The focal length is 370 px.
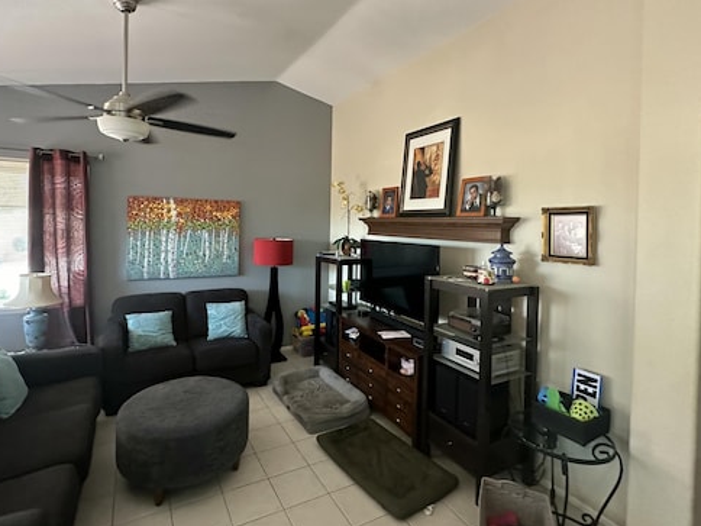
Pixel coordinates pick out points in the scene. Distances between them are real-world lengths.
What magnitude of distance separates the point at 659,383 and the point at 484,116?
1.87 metres

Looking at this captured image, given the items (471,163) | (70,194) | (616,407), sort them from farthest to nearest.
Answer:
1. (70,194)
2. (471,163)
3. (616,407)

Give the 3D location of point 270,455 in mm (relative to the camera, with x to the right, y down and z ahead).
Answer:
(-567, 1301, 2645)

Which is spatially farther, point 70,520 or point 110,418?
point 110,418

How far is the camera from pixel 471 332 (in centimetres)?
244

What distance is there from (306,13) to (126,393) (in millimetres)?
3360

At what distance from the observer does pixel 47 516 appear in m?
1.38

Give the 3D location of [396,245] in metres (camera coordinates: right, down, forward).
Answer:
(0.37, -0.17, 3.17)

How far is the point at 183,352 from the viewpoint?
3278 mm

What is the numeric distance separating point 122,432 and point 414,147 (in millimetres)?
2975

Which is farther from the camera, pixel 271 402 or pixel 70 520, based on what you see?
pixel 271 402

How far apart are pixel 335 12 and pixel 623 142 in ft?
6.92

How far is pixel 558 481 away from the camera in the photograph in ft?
7.99

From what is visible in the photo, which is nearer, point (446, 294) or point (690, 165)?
point (690, 165)

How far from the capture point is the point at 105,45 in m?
2.58

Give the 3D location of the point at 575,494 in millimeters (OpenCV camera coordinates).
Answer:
(1276, 1307, 2351)

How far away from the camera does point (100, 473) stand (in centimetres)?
237

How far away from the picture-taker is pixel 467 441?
2379mm

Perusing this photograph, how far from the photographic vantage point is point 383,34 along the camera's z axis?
9.69 ft

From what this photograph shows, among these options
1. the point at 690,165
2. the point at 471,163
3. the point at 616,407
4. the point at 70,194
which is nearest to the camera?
the point at 690,165

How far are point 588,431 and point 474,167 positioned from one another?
1744 mm

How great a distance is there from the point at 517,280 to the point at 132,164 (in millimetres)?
3696

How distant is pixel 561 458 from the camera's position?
6.27 ft
